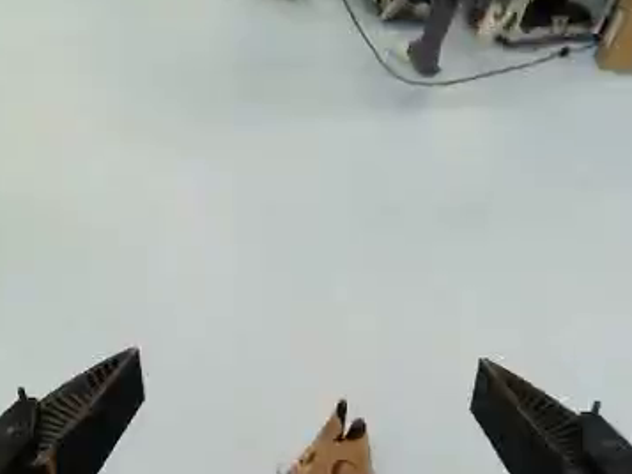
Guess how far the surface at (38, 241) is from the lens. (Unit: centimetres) 122.4 cm
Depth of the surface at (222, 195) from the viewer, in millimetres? 1392 mm
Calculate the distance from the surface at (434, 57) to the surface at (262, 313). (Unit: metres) 1.466 m
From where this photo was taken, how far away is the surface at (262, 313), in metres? 1.081 m
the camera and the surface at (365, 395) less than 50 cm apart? nope
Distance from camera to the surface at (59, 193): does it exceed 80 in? nope
